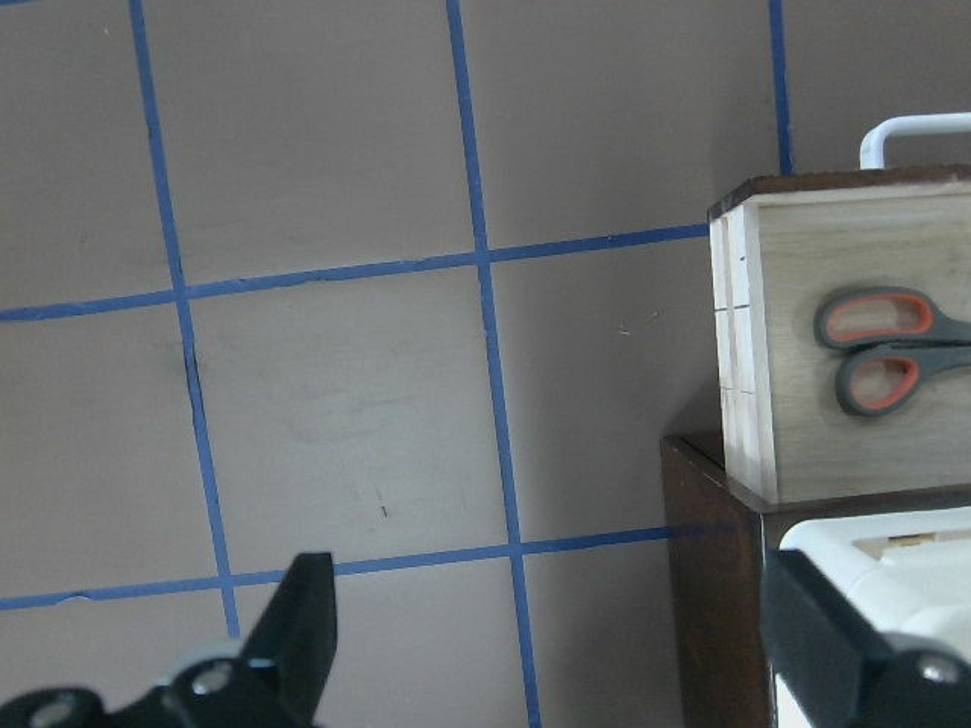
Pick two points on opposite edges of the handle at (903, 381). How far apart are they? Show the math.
Real span ≈ 3.5 cm
Edges: (903, 346), (903, 404)
Span in pixels = 404 - 346 = 58 px
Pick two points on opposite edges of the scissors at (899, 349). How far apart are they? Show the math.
Real span ≈ 6.8 cm
Edges: (878, 286), (914, 393)
Span in pixels = √((914 - 878)² + (393 - 286)²) = 113 px
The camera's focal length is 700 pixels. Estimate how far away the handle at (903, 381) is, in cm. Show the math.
Distance from the camera = focal length × real span / span in pixels = 700 × 3.5 / 58 = 42.2 cm
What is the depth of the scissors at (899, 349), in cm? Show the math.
Distance from the camera = focal length × real span / span in pixels = 700 × 6.8 / 113 = 42.1 cm
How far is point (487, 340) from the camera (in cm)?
55.8
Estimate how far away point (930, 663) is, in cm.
9.7
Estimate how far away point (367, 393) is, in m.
0.56
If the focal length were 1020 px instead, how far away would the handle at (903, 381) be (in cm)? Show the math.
Distance from the camera = focal length × real span / span in pixels = 1020 × 3.5 / 58 = 61.6 cm
